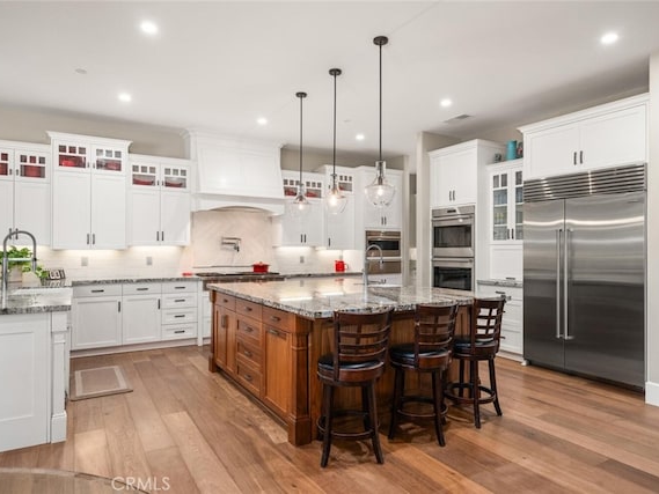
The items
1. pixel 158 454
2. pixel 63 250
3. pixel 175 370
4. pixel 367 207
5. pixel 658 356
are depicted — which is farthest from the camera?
pixel 367 207

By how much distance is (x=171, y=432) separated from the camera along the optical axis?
3.17 metres

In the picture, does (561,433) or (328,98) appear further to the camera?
(328,98)

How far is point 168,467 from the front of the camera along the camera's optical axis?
8.74ft

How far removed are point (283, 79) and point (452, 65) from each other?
1632mm

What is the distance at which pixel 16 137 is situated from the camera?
17.8ft

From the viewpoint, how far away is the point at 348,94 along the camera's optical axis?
4.84 meters

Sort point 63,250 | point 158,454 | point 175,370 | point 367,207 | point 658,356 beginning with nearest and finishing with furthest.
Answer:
point 158,454
point 658,356
point 175,370
point 63,250
point 367,207

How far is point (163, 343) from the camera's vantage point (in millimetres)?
5914

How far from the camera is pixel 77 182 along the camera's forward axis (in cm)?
549

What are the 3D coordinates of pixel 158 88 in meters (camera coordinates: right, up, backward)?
(-1.79, 1.66, -4.67)

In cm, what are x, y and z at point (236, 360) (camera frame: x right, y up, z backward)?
(-85, -104, -408)

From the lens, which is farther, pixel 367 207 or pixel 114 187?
pixel 367 207

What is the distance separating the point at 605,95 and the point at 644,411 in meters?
3.27

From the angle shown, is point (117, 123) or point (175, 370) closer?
point (175, 370)

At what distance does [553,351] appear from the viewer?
4.63m

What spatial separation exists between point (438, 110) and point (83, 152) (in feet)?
14.5

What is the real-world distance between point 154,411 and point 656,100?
4941 millimetres

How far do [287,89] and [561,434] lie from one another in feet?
13.0

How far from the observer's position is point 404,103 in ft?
16.9

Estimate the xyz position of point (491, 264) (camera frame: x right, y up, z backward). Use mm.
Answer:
(2125, -228, -5765)

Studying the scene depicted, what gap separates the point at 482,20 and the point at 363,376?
2.71 metres

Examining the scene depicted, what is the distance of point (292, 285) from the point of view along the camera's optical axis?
178 inches
